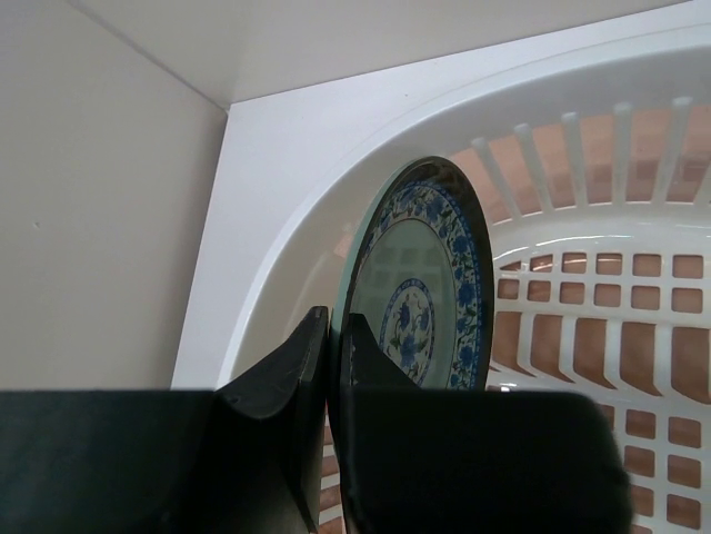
From where the camera sits, does the spot at x=319, y=371 lie nearer than the spot at x=206, y=343? Yes or no?
=> yes
From where the camera sits, does the spot at x=347, y=51 lie nearer than the spot at x=386, y=254? Yes or no?
=> no
From where the camera sits, does the spot at x=293, y=480 lie nearer than the spot at x=398, y=88? Yes or no?
=> yes
Length of the straight line joining the spot at x=206, y=343 and the spot at x=347, y=51 (mm)?
=> 341 millimeters
How far away from the viewer does the spot at x=113, y=91 sit (mm)?
=> 457 millimeters
How far are the spot at x=113, y=91 and the spot at x=398, y=88 from each other (mm)?
=> 300 millimeters
